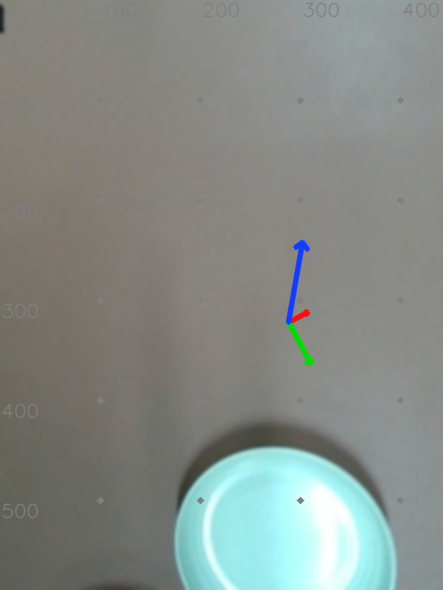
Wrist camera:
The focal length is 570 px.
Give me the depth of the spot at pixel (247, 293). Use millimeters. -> I'd say 544 mm.
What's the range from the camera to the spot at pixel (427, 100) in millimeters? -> It's 495 mm away.
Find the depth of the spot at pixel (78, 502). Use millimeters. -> Roughly 602 mm from the viewpoint.
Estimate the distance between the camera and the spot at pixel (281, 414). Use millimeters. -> Estimated at 554 mm.
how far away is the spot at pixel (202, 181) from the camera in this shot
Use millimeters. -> Its depth is about 536 mm.
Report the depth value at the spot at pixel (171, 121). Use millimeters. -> Maybe 533 mm.
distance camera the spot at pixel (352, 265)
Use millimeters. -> Approximately 524 mm.
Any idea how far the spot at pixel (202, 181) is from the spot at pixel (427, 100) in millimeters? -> 212 mm or so.
